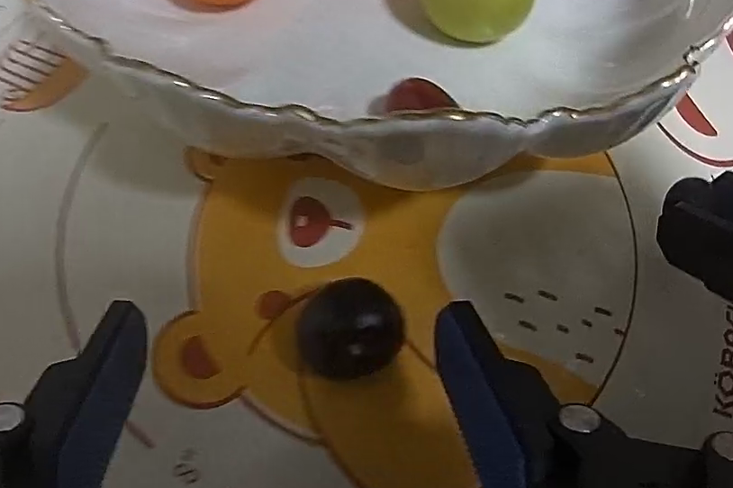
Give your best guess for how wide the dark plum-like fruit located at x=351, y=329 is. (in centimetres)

Approx. 2.7cm.

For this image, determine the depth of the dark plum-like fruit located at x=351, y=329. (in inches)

Approx. 5.0in.

